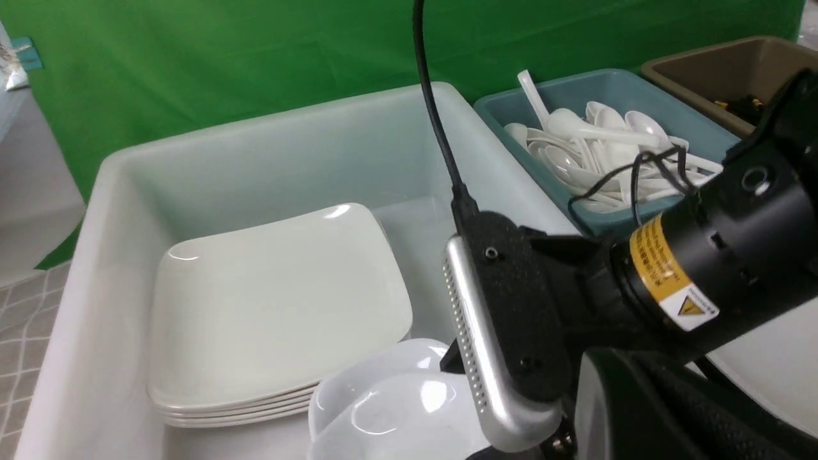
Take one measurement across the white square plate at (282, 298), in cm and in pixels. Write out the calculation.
Physical size: about 24.0 cm
Edges: (151, 337), (402, 278)
Size in the image = sqrt((402 - 151)^2 + (337 - 278)^2) = 258 px
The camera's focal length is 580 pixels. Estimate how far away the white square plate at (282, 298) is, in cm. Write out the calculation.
Distance = focal length * physical size / size in the image = 580 * 24.0 / 258 = 54.0 cm
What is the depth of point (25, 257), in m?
0.770
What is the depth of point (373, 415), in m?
0.419
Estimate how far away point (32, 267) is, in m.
0.750
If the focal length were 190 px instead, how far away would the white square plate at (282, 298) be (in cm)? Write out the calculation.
Distance = focal length * physical size / size in the image = 190 * 24.0 / 258 = 17.7 cm
